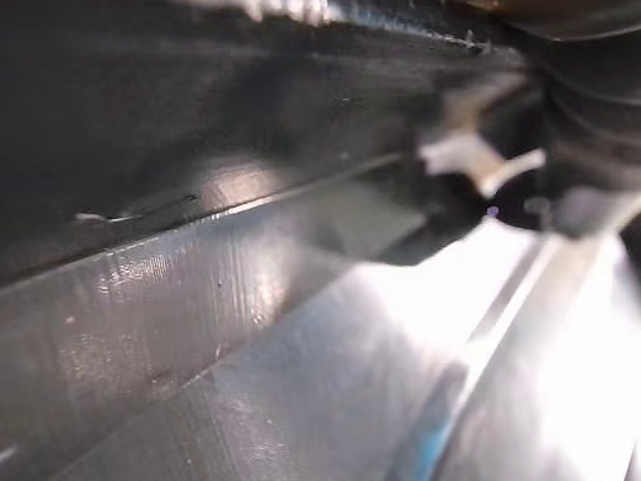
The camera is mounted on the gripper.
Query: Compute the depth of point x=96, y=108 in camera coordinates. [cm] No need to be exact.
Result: 5
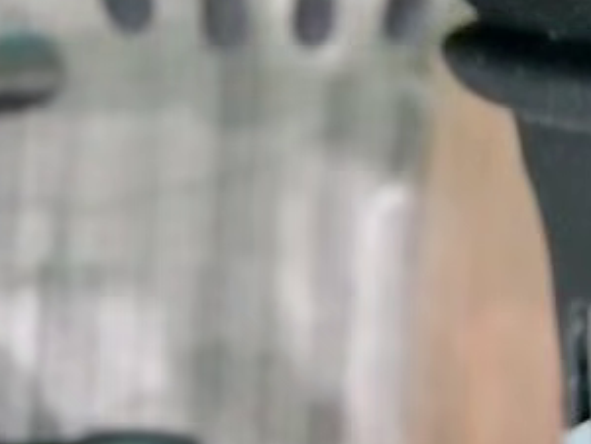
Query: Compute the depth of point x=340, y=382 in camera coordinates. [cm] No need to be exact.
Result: 55
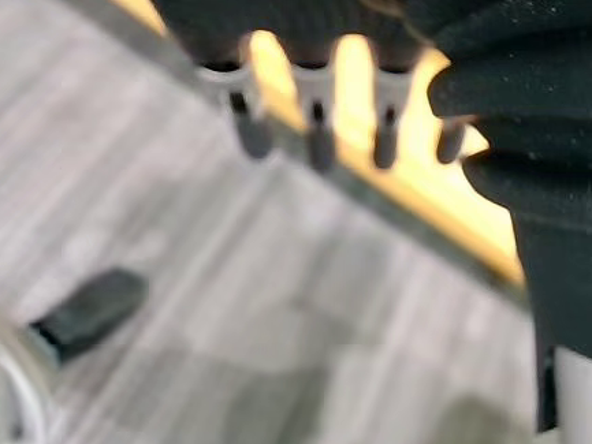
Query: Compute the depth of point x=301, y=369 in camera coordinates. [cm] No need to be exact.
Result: 53
